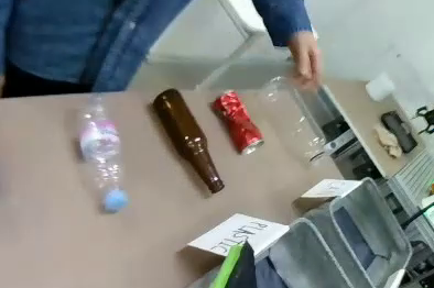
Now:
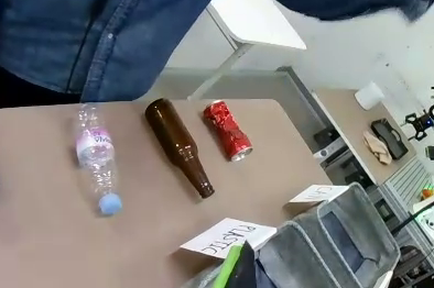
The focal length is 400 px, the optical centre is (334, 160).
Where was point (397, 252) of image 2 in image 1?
[408, 249]
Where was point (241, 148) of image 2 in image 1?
[252, 141]
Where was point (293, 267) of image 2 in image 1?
[304, 265]
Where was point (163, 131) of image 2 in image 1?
[172, 123]
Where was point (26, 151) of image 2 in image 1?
[28, 144]
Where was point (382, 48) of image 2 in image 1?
[394, 40]
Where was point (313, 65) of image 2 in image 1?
[323, 55]
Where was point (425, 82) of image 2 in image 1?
out of view
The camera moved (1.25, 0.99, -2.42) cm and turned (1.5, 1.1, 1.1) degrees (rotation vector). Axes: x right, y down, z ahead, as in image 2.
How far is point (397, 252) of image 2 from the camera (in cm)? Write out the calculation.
Same point in image 1: (408, 249)
Lens distortion: small
Without the rotation = (408, 249) rotated by (-1.5, -1.1, -1.1) degrees = (402, 258)
Parallax in y = 258 - 252 = 6 px, too small to triangulate
Estimated depth: about 98.2 cm
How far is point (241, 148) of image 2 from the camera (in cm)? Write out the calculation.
Same point in image 1: (252, 141)
Lens distortion: small
Without the rotation = (252, 141) rotated by (-1.5, -1.1, -1.1) degrees = (244, 153)
Parallax in y = 153 - 148 = 5 px, too small to triangulate
Estimated depth: about 80.1 cm
